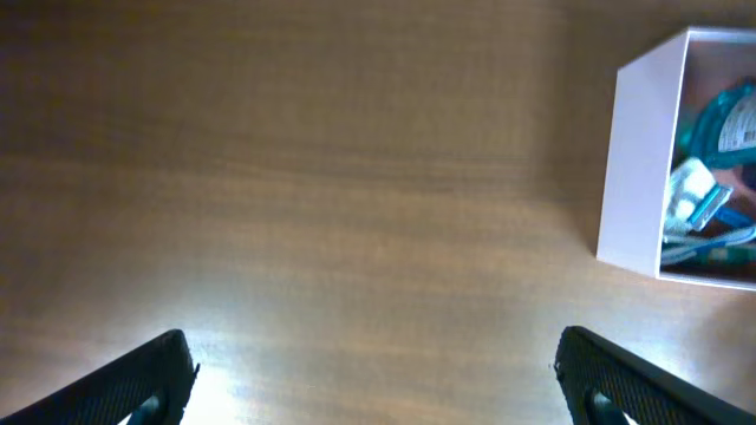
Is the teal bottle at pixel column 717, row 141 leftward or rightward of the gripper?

right

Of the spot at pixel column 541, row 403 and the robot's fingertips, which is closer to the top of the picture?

the robot's fingertips

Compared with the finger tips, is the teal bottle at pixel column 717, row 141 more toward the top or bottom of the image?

top

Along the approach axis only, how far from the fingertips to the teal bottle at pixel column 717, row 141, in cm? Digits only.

26.3

